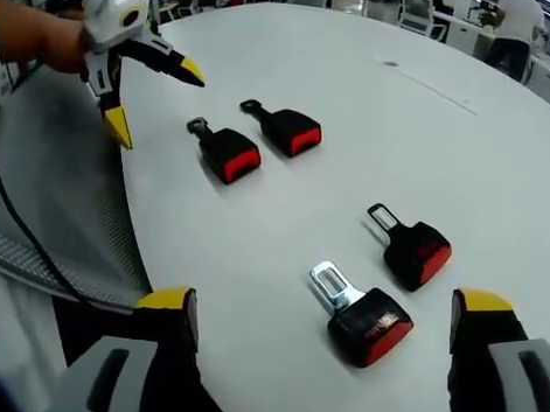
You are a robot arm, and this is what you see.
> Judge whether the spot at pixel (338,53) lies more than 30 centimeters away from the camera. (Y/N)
Y
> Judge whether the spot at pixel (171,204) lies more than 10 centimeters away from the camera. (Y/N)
Y
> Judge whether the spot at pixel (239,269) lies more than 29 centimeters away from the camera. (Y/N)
N
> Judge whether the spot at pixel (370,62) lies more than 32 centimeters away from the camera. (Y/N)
Y
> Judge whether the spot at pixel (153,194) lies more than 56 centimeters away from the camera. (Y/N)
N
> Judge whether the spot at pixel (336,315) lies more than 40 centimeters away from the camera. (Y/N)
N
